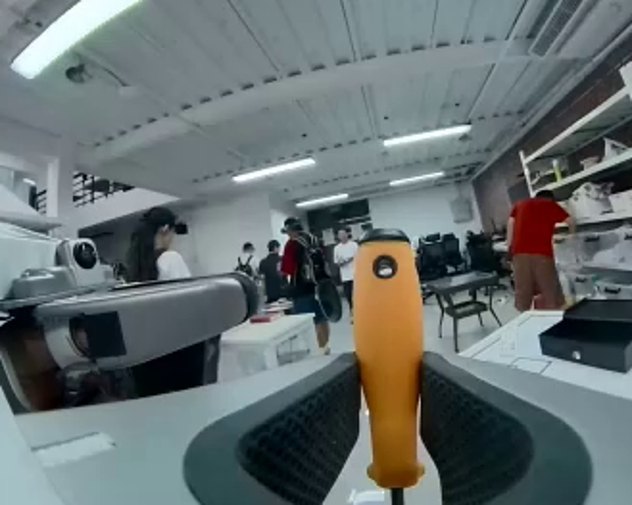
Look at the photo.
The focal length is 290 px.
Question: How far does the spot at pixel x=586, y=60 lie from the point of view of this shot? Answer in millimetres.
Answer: 1716

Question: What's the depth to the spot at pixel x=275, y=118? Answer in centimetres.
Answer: 338.8

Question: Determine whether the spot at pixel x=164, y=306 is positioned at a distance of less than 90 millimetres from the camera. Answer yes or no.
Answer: No.

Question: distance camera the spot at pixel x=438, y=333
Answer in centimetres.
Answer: 323.5

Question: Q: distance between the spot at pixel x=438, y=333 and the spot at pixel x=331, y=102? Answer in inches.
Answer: 119.5

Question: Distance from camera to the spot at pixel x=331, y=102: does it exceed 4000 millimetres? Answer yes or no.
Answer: No.

